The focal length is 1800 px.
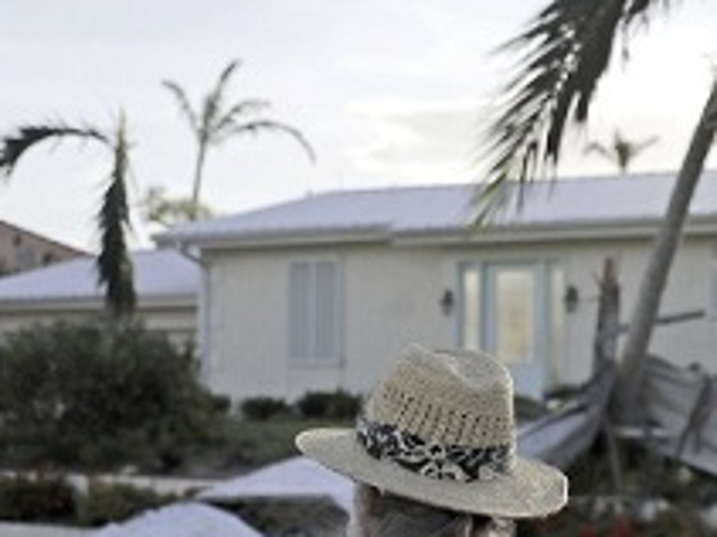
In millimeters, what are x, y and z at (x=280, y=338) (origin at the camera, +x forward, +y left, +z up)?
(23380, 1001, -905)

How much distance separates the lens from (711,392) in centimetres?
1249

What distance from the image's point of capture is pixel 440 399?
2246mm

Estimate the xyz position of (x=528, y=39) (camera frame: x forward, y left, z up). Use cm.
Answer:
(1144, -107, 144)

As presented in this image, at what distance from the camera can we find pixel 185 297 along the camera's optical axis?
27663 millimetres

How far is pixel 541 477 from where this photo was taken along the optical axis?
2.34m

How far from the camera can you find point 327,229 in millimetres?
22737

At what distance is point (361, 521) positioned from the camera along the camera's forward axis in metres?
2.19

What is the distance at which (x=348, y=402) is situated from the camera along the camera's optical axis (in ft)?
68.8

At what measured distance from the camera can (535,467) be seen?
239 centimetres

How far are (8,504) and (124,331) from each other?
149 inches

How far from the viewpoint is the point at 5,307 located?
28066 mm

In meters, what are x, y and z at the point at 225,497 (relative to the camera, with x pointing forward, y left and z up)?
(11.53, 0.85, -1.47)
